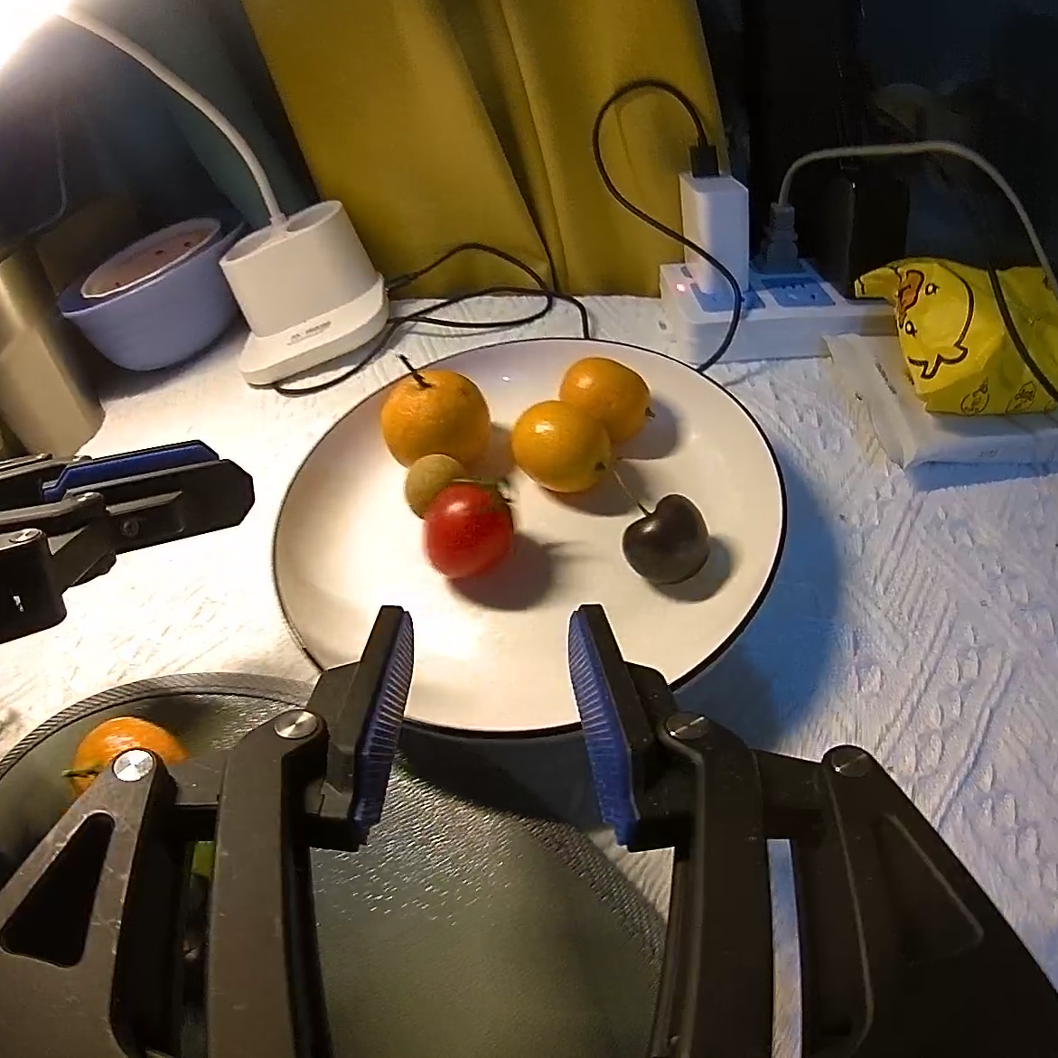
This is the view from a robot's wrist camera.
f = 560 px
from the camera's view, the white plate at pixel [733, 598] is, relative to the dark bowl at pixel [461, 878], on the right.
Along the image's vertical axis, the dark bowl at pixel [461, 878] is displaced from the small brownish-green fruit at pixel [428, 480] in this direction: down.
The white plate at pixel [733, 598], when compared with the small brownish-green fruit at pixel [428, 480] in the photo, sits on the right.
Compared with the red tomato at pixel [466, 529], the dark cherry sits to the right in the photo.
